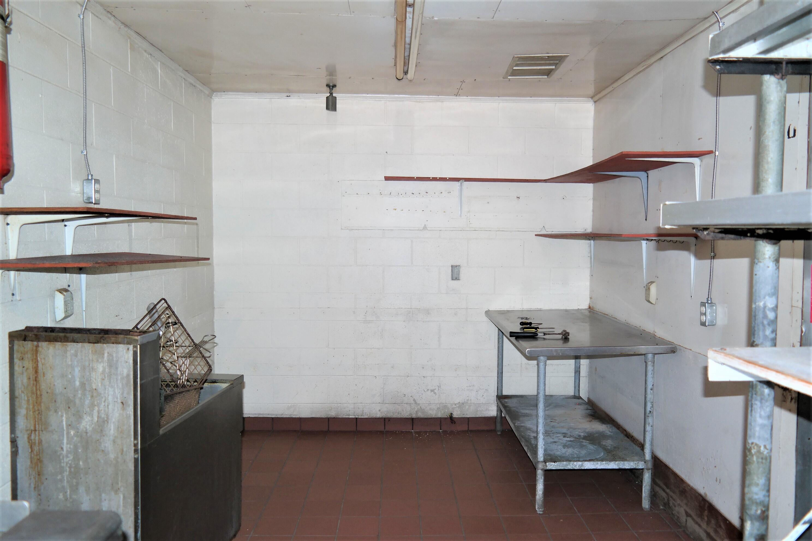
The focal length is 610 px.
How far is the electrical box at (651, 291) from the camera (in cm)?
337.9
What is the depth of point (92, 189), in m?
2.539
